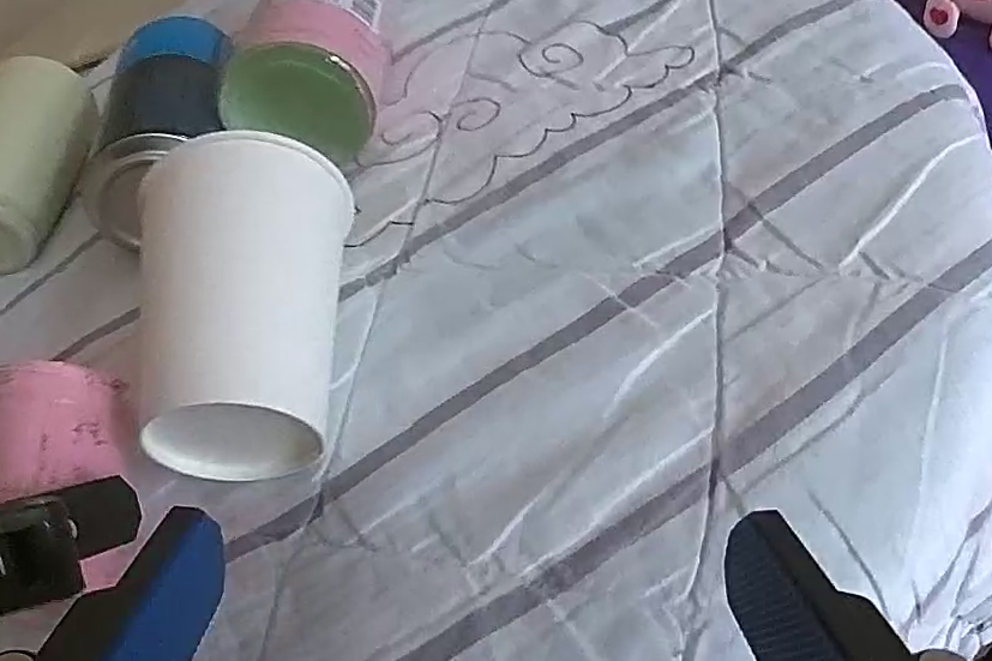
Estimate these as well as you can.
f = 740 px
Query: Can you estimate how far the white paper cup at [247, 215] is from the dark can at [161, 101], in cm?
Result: Approximately 11.3 centimetres.
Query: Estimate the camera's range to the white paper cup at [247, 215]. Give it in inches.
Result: The depth is 7.9 inches.
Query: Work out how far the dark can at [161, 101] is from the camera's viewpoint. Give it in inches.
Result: Its depth is about 10.7 inches.
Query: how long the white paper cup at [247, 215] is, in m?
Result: 0.104 metres or so.
